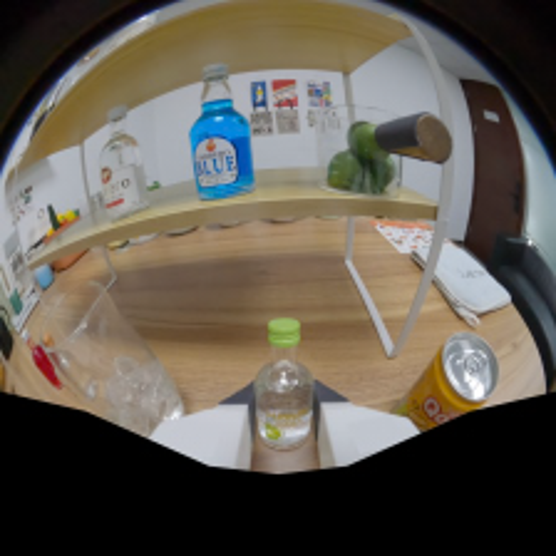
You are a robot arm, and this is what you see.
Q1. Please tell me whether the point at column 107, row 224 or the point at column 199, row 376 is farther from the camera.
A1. point at column 199, row 376

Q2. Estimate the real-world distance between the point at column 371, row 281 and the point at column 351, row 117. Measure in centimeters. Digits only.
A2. 26.1

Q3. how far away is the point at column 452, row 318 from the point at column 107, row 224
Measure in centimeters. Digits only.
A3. 40.2

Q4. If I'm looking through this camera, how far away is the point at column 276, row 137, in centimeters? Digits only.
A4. 155.1

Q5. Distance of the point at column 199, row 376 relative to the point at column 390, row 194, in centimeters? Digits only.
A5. 22.7

